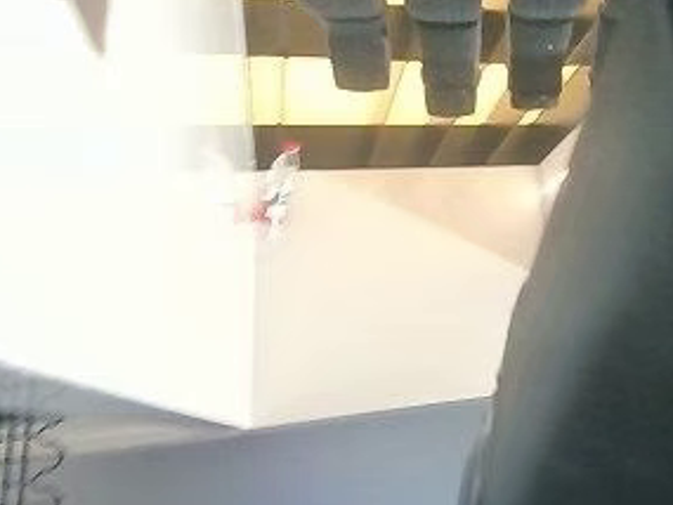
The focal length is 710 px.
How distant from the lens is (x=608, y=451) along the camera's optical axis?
0.236ft

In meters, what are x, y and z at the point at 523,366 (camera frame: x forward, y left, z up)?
(0.078, -0.020, -0.013)

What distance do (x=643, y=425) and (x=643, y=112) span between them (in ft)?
0.103

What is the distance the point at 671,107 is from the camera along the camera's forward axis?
0.055 metres

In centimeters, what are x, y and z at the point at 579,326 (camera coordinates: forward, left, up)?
(6.9, -2.3, -0.8)

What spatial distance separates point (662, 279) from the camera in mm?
60

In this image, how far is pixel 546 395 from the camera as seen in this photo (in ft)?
0.245

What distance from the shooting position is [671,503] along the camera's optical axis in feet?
0.233

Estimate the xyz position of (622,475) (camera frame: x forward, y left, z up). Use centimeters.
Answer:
(7.2, -2.9, -2.3)

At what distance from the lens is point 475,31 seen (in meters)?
0.125

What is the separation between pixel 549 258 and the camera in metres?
0.073

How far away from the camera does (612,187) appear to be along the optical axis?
62 mm

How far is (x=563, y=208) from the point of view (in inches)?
2.77
